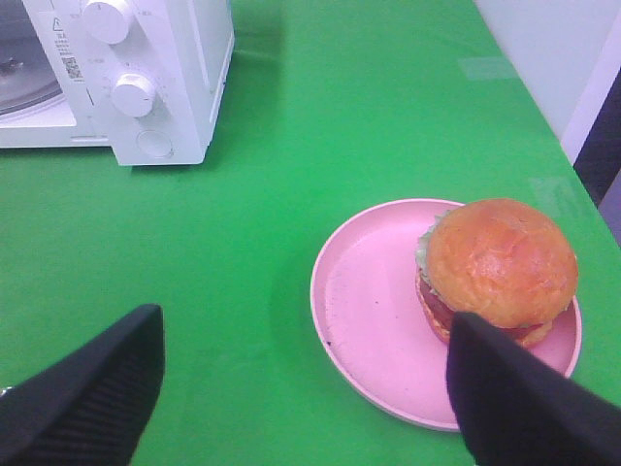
Need the closer of the spot at (371,101) and the spot at (327,232) to the camera.
the spot at (327,232)
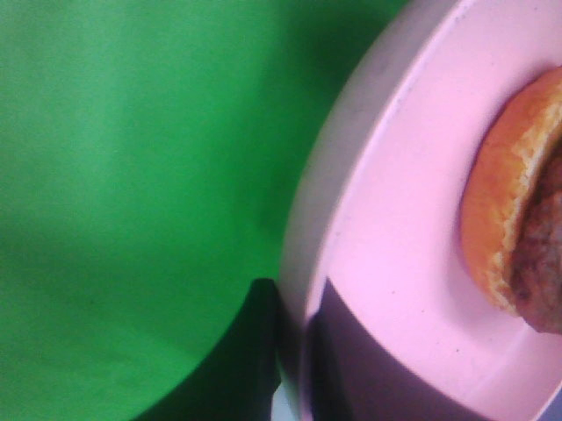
Need the closer of the spot at (464,235) and the spot at (315,170) to the camera.
the spot at (315,170)
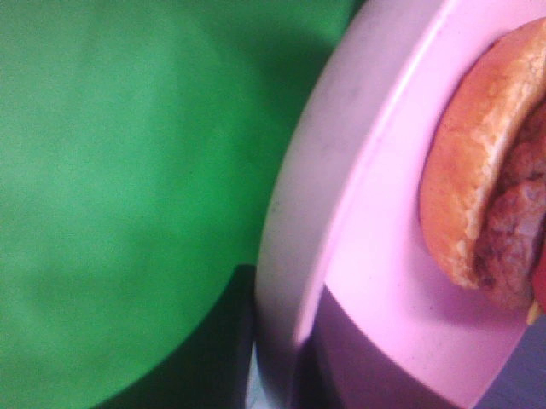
Need the closer of the spot at (315,364) and the spot at (516,116) to the camera.
the spot at (315,364)
